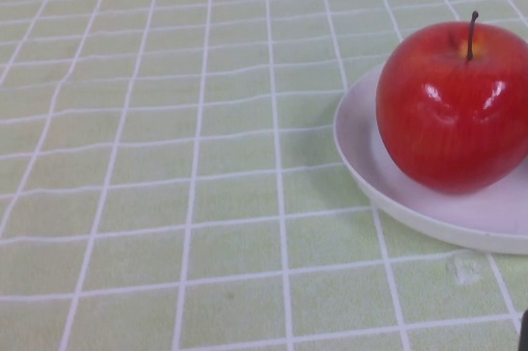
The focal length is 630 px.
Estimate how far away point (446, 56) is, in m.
0.29
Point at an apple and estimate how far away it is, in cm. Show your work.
Pixel: (463, 104)
Edges: (412, 179), (505, 30)
Apparent size = sqrt((505 - 412)**2 + (179 - 30)**2) = 176 px
Physical size ~ 8.2 cm
Depth = focal length * physical size / apparent size = 630 * 8.2 / 176 = 29.4 cm
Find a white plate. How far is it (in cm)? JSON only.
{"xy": [521, 219], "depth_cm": 30.6}
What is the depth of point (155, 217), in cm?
32.7
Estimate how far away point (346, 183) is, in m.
0.34
